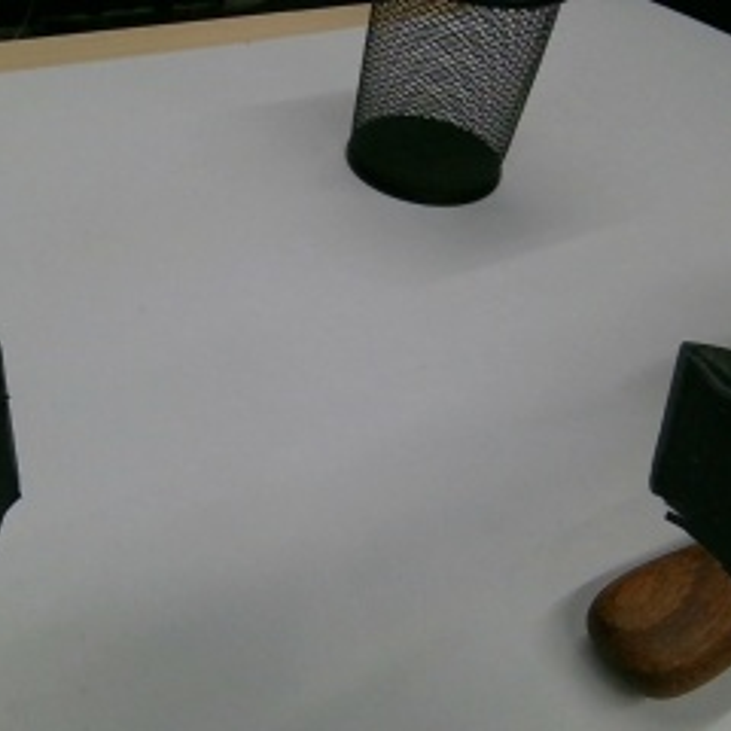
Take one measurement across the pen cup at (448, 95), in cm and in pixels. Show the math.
Physical size ≈ 7.6 cm
Opposite edges: (362, 81), (521, 107)
Apparent size = √((521 − 362)² + (107 − 81)²) = 161 px
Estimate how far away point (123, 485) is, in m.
0.208
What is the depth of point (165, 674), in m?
0.171
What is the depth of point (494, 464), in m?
0.226
